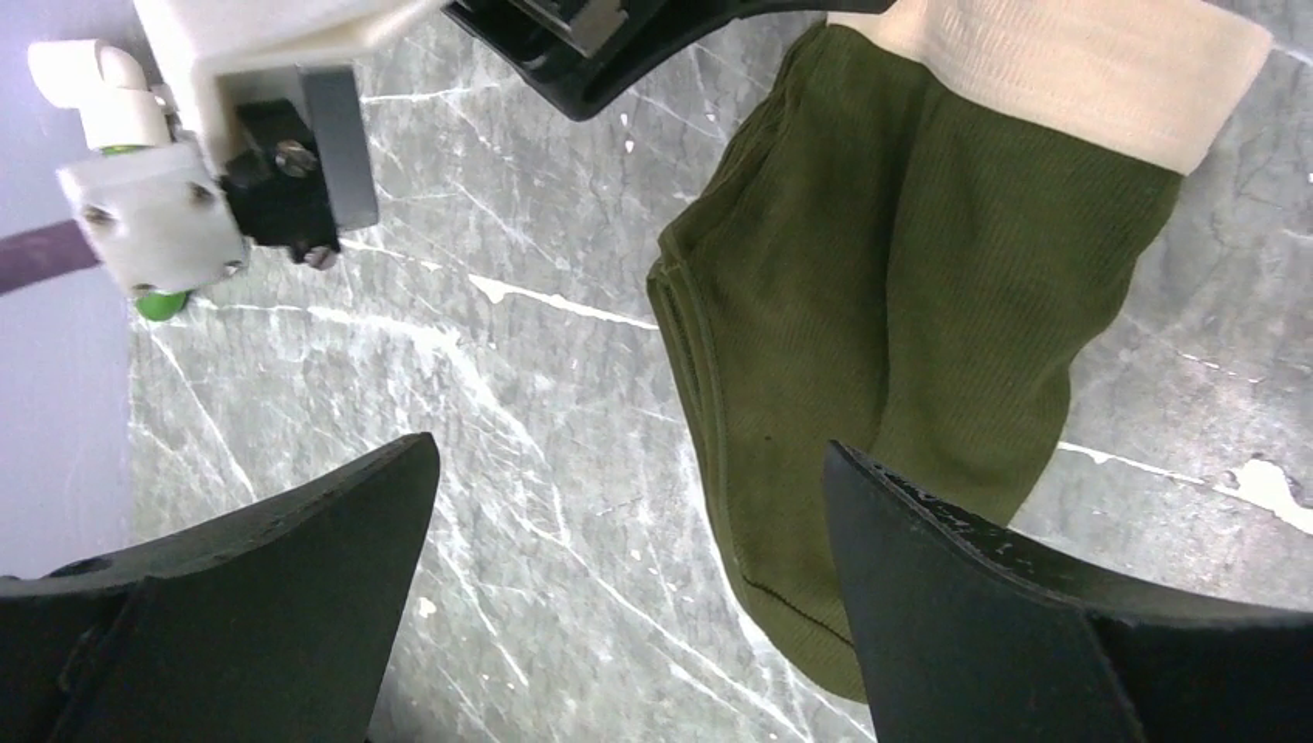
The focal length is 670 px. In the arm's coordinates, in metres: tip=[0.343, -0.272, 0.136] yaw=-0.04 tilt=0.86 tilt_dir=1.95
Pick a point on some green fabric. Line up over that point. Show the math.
Green fabric: pixel (891, 277)
Spot straight below the gripper: (768, 389)
Error right in the image ≈ 0.043 m
Error up in the image ≈ 0.042 m
Image right, in the arm's axes = (cos(yaw), sin(yaw)) = (cos(-0.04), sin(-0.04)) = (0.999, -0.040)
Image up, in the arm's axes = (-sin(yaw), cos(yaw)) = (0.040, 0.999)
Move = error right × image right + error up × image up = 0.043 × (0.999, -0.040) + 0.042 × (0.040, 0.999) = (0.045, 0.040) m
New position = tip + move = (0.343, -0.272) + (0.045, 0.040) = (0.388, -0.232) m
Length of the move = √(0.045² + 0.040²) = 0.060 m
Lined up to begin with (within 0.02 m)? 0.060 ≥ 0.02, so no
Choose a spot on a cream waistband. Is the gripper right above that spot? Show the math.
Cream waistband: pixel (1127, 73)
Spot straight below the gripper: (768, 389)
Error right in the image ≈ 0.101 m
Error up in the image ≈ 0.093 m
Image right, in the arm's axes = (cos(yaw), sin(yaw)) = (cos(-0.04), sin(-0.04)) = (0.999, -0.040)
Image up, in the arm's axes = (-sin(yaw), cos(yaw)) = (0.040, 0.999)
Move = error right × image right + error up × image up = 0.101 × (0.999, -0.040) + 0.093 × (0.040, 0.999) = (0.105, 0.089) m
New position = tip + move = (0.343, -0.272) + (0.105, 0.089) = (0.448, -0.183) m
Length of the move = √(0.105² + 0.089²) = 0.138 m
Lined up (within 0.02 m)? 0.138 ≥ 0.02, so no
